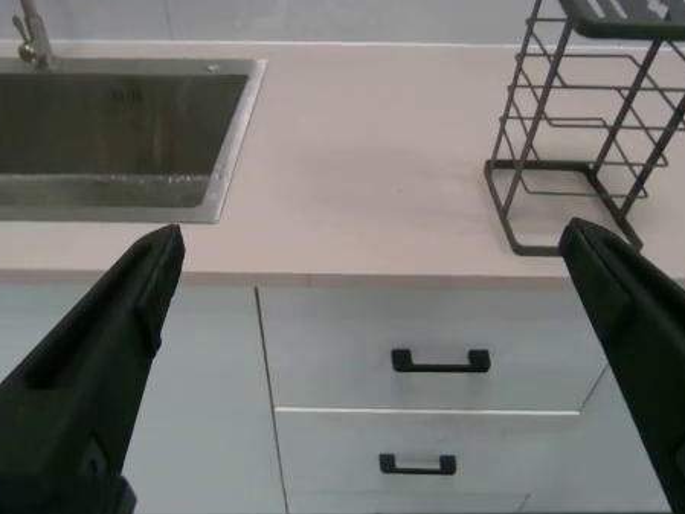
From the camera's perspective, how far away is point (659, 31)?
1.085 ft

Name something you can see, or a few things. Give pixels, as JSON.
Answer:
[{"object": "rack", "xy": [611, 125]}]

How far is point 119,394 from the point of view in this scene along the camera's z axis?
9.1cm

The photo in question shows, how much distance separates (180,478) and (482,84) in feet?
2.277

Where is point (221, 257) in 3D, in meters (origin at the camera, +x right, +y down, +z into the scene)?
(-0.100, 0.000, 0.418)

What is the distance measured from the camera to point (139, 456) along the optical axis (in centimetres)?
63.4

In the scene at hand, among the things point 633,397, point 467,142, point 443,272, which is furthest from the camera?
point 467,142

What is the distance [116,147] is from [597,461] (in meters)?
0.824

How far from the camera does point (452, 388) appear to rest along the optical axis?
53.9cm

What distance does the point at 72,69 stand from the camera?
73.9 cm

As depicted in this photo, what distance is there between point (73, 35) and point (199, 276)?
2.140ft

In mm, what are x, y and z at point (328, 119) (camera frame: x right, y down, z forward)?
(-17, -169, 626)

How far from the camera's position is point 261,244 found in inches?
16.97

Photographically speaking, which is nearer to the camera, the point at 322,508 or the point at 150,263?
the point at 150,263

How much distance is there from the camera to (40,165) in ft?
2.599

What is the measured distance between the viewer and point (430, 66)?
78.1 centimetres

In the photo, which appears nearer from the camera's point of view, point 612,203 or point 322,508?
point 612,203

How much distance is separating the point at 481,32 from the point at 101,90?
608 millimetres
